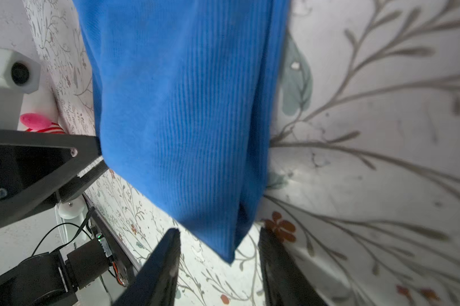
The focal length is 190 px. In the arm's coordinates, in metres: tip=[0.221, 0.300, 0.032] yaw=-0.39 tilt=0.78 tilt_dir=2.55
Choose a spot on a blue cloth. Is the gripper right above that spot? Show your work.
Blue cloth: at (186, 140)
Where the gripper would land: (218, 240)
Gap right in the picture ≈ -0.008 m
Gap up in the picture ≈ 0.050 m
Picture right, in the arm's axes = (cos(yaw), sin(yaw)) = (cos(-0.39), sin(-0.39)) = (0.925, -0.380)
Picture up, in the arm's axes = (-sin(yaw), cos(yaw)) = (0.380, 0.925)
Move = gap right × picture right + gap up × picture up = -0.008 × (0.925, -0.380) + 0.050 × (0.380, 0.925) = (0.012, 0.049) m
Target = tip + move = (0.221, 0.300) + (0.012, 0.049) = (0.233, 0.349) m
Length of the move = √(0.012² + 0.049²) = 0.050 m
Lined up (within 0.02 m)? 0.050 ≥ 0.02, so no
